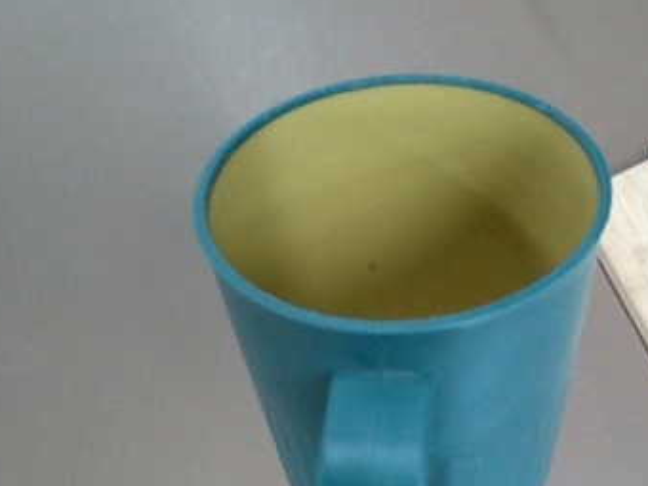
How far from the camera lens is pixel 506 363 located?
134mm

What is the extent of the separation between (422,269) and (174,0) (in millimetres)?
365

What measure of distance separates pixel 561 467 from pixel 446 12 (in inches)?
11.89

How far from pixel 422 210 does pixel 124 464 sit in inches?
12.04

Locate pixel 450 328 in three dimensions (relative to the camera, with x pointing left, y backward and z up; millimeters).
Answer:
(-22, -124, -15)

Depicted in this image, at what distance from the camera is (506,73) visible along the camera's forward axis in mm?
484

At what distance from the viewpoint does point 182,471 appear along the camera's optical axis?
0.43 metres

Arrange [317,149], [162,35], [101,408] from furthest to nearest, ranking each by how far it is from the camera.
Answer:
[162,35], [101,408], [317,149]

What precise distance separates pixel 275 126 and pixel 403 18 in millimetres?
353

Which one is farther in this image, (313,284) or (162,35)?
(162,35)

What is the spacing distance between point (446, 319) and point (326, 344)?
0.02 metres

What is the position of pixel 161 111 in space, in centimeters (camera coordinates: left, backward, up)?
(9.9, -49.3, 8.0)

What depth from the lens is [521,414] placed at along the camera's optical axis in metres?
0.15

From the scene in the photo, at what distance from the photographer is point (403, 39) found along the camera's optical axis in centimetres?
49.5

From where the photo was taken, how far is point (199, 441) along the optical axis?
43.3 cm

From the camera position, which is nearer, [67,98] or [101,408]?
[101,408]

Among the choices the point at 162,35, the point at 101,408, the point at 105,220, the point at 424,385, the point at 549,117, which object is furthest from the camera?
the point at 162,35

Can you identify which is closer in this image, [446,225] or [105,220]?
[446,225]

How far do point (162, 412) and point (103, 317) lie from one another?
0.07 meters

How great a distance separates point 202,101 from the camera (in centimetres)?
49.3

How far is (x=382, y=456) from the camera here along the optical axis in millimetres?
117

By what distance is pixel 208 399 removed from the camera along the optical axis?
1.443 ft

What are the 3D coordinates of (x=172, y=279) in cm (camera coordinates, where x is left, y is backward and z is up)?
(8.9, -46.2, -2.3)
